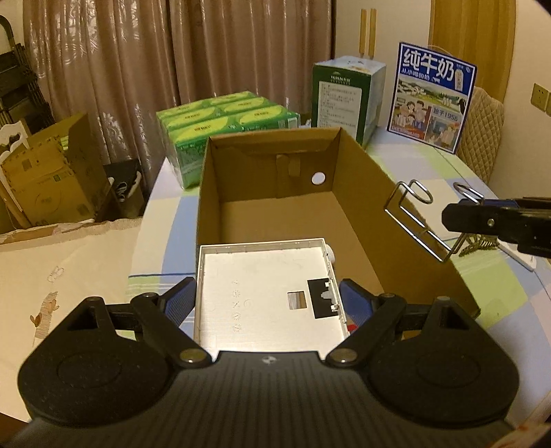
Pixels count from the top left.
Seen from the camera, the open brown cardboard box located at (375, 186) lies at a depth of 12.1 inches.
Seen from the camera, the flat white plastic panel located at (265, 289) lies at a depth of 5.9 inches.
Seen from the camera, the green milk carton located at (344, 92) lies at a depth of 18.4 inches.
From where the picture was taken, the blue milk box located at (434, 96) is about 21.1 inches away.
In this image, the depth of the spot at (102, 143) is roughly 53.7 inches.
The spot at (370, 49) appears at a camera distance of 33.1 inches.
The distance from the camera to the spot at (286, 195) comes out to 17.8 inches.
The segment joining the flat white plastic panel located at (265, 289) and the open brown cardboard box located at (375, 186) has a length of 8.9 inches.
